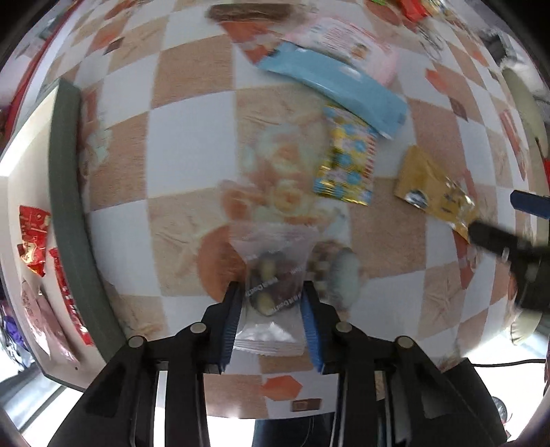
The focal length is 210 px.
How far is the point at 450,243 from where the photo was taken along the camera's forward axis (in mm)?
126

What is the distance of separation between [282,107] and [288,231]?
0.079 metres

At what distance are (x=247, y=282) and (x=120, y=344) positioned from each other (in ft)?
0.404

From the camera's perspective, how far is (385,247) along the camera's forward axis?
126 mm

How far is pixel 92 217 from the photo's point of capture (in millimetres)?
123

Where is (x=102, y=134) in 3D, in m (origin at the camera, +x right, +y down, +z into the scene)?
(-0.137, -0.081, 0.117)

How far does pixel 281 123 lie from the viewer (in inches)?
4.65

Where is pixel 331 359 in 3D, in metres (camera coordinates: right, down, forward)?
(0.022, 0.045, 0.064)

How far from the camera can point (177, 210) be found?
0.405 feet

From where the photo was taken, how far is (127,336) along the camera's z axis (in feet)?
0.434

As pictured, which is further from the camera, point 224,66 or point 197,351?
point 224,66

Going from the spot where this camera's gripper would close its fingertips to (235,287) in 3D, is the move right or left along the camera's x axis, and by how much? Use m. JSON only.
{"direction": "left", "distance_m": 0.018}

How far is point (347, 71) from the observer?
100 millimetres

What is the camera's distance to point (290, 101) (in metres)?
0.116

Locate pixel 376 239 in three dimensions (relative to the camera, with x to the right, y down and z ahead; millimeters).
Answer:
(69, 3, 125)

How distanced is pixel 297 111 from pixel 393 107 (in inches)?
2.56

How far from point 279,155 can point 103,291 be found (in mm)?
167

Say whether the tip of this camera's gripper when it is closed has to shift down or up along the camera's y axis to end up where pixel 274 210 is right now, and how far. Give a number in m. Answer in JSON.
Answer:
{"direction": "up", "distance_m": 0.049}

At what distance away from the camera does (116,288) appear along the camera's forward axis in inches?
5.06

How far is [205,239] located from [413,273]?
0.146 meters

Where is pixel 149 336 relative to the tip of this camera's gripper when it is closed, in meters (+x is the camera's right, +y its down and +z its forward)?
(-0.095, 0.045, 0.002)

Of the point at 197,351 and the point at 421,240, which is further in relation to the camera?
the point at 421,240

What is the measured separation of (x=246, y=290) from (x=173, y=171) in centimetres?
8.7

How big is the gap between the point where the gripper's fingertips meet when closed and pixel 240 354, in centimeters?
5.5
